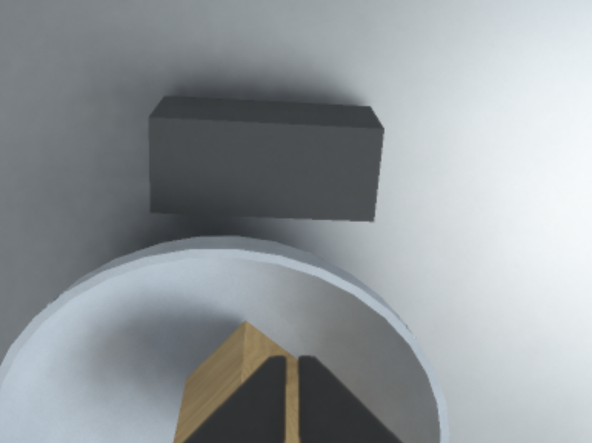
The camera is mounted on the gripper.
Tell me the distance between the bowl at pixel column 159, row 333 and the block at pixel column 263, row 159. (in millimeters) 99 millimeters.
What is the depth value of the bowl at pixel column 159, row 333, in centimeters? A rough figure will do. 26 centimeters.
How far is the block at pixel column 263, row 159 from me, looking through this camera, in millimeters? 204 millimeters.
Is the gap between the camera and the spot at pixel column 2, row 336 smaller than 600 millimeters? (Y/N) Y.
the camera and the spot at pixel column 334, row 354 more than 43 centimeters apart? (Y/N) N.
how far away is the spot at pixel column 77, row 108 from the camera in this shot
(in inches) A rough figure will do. 9 inches.
